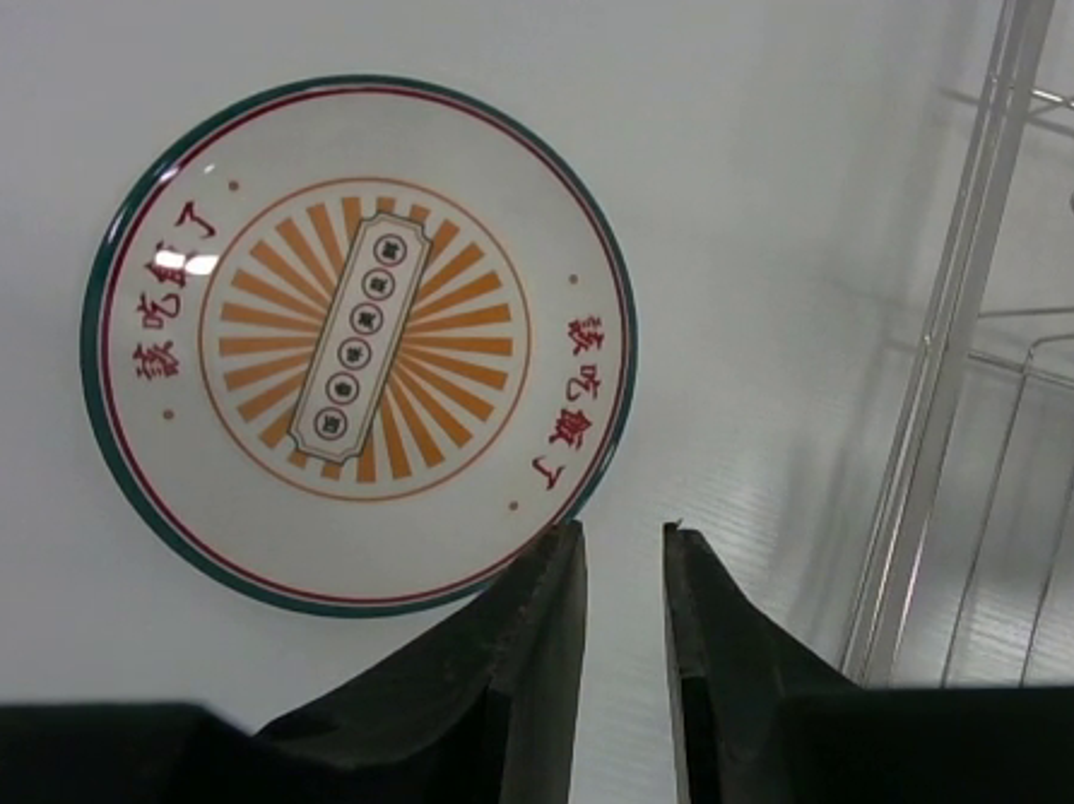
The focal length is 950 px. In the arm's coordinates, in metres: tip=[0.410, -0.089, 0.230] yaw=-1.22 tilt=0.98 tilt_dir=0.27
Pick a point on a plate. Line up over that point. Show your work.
Plate: at (360, 326)
Spot straight below the gripper: (574, 538)
Offset right in the image ≈ -0.081 m
Offset up in the image ≈ 0.081 m
Image right, in the arm's axes = (cos(yaw), sin(yaw)) = (cos(-1.22), sin(-1.22)) = (0.344, -0.939)
Image up, in the arm's axes = (-sin(yaw), cos(yaw)) = (0.939, 0.344)
Move = offset right × image right + offset up × image up = -0.081 × (0.344, -0.939) + 0.081 × (0.939, 0.344) = (0.048, 0.104) m
New position = tip + move = (0.410, -0.089) + (0.048, 0.104) = (0.458, 0.015) m
Distance to move = √(0.048² + 0.104²) = 0.115 m
Lined up before moving (within 0.02 m)? 0.115 ≥ 0.02, so no
